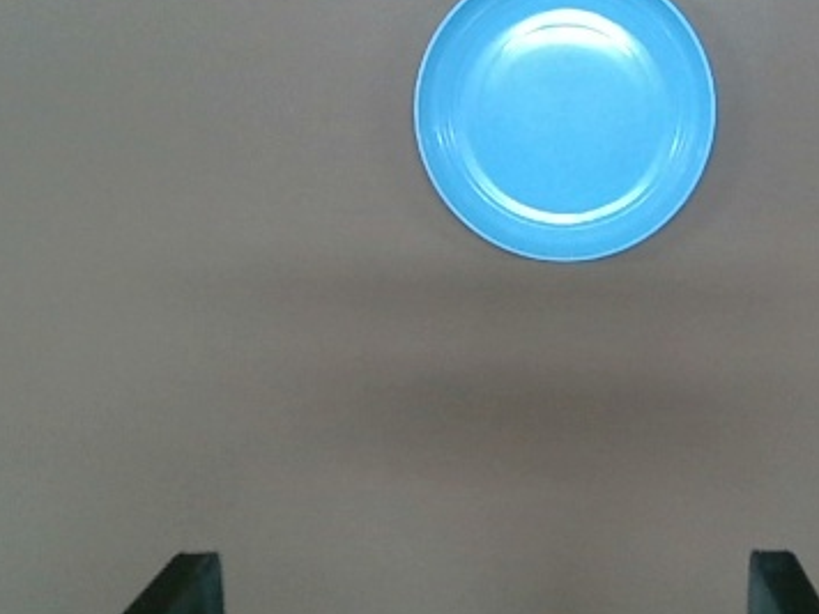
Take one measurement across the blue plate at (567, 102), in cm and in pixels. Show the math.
Real size ≈ 19.7 cm
Edges: (415, 110), (714, 110)
Size in pixels = 714 − 415 = 299 px
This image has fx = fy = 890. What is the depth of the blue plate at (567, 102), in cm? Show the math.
Depth = focal length × real size / size in pixels = 890 × 19.7 / 299 = 58.6 cm
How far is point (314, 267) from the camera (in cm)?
63.1
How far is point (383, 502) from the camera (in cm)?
66.4
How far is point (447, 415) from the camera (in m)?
0.65
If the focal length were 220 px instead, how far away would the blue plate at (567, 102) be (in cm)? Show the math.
Depth = focal length × real size / size in pixels = 220 × 19.7 / 299 = 14.5 cm
